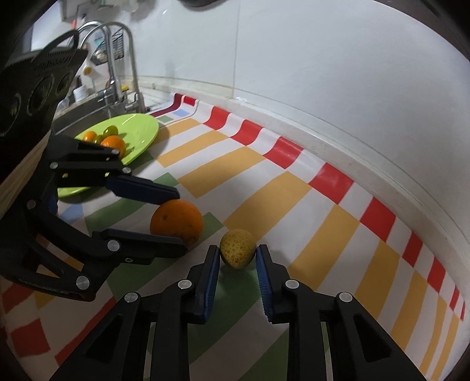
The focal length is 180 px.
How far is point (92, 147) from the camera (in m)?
0.11
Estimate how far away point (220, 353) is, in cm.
8.9
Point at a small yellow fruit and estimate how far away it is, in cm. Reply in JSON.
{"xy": [237, 242], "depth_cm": 11.3}
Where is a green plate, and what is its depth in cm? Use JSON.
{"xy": [137, 130], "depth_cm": 25.1}
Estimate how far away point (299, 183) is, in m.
0.20
